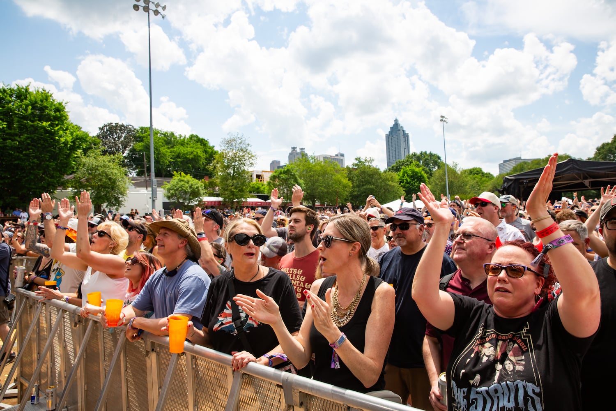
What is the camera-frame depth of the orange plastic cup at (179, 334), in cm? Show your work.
Edge pixels: (179, 314), (175, 353)
True span parallel to the image plane ~ 24.2 cm
Span in pixels = sqrt((179 - 175)**2 + (353 - 314)**2) = 39 px
Focal length ~ 380 px
Distance from the camera = focal length * true span / span in pixels = 380 * 24.2 / 39 = 235.8 cm
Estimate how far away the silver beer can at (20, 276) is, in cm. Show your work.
Edge pixels: (20, 265), (18, 287)
True span parallel to the image plane ~ 31.3 cm
Span in pixels = sqrt((20 - 18)**2 + (287 - 265)**2) = 22 px
Distance from the camera = focal length * true span / span in pixels = 380 * 31.3 / 22 = 540.6 cm
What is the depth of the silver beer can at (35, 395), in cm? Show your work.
Edge pixels: (35, 383), (35, 405)
True span parallel to the image plane ~ 25.8 cm
Span in pixels = 405 - 383 = 22 px
Distance from the camera = focal length * true span / span in pixels = 380 * 25.8 / 22 = 445.6 cm
